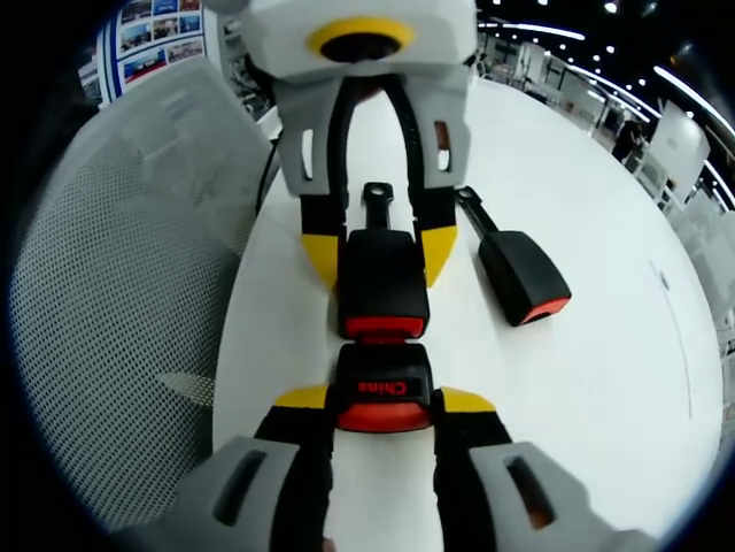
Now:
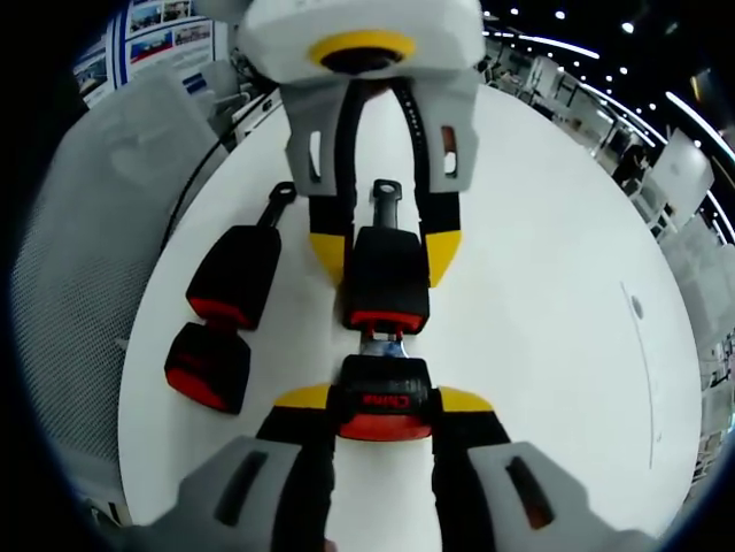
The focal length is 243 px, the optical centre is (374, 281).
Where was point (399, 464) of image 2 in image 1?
[556, 430]
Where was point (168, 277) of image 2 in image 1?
[260, 297]
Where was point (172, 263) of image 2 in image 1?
[262, 279]
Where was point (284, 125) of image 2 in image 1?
hidden
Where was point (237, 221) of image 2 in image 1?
hidden
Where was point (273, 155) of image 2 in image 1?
hidden
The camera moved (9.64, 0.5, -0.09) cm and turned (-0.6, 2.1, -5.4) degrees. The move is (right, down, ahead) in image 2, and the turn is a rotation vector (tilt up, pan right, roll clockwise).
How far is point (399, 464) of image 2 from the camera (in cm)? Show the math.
In image 1: (556, 430)
Lens distortion: too large to triangulate
Depth by eye ≈ 11.3 cm
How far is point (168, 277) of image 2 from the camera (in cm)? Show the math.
In image 1: (260, 297)
Lens distortion: too large to triangulate
Depth by eye ≈ 15.9 cm
